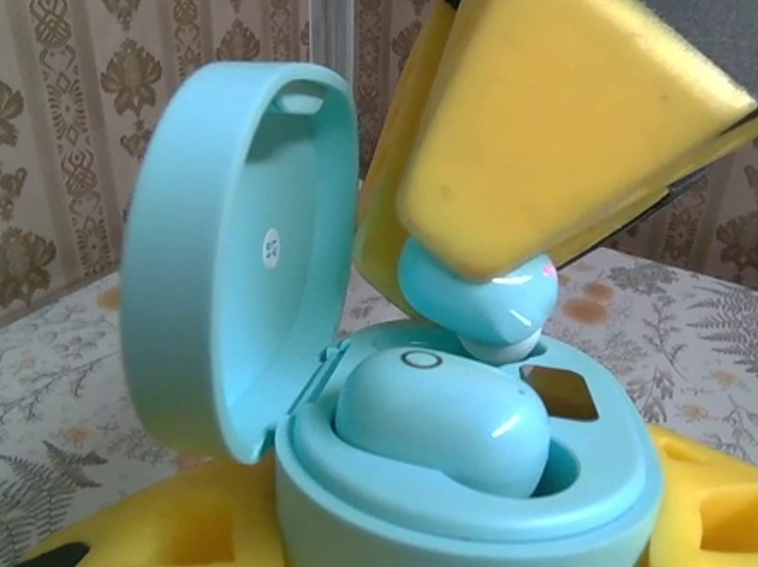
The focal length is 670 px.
- Keeping the open teal charging case located at [593, 488] where it is, which way must the seated earbud be moved to reach it, right or left?
- right
- Getting the seated earbud to the half-hidden empty socket means moving it which way on screen, right or left?
- right
